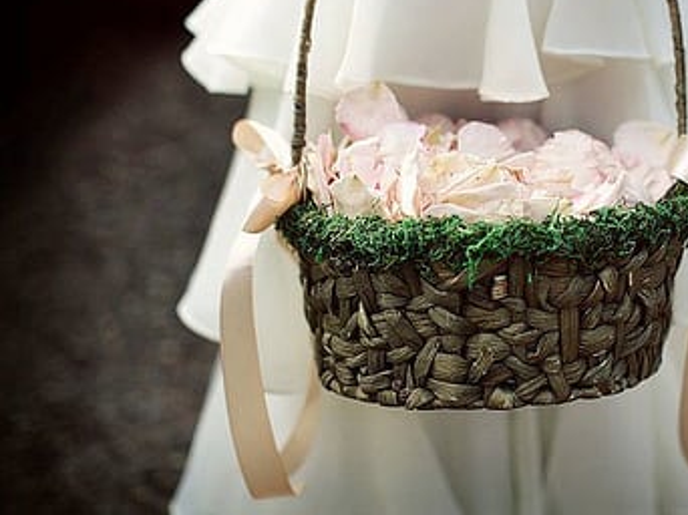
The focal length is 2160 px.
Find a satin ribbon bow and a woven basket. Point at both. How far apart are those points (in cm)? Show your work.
Satin ribbon bow: pixel (244, 336), depth: about 122.5 cm
Woven basket: pixel (491, 282), depth: about 113.8 cm
Difference across the image: about 14.5 cm
Depth difference = 122.5 - 113.8 = 8.7 cm
Straight-line distance = sqrt(difference across the image^2 + depth difference^2) = sqrt(14.5^2 + 8.7^2) = 16.9 cm
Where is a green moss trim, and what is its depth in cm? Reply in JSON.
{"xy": [491, 236], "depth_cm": 112.2}
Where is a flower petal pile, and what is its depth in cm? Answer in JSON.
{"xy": [477, 163], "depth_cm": 118.1}
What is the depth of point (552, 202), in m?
1.152
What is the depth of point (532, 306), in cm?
114.7
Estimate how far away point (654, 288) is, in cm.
118.7
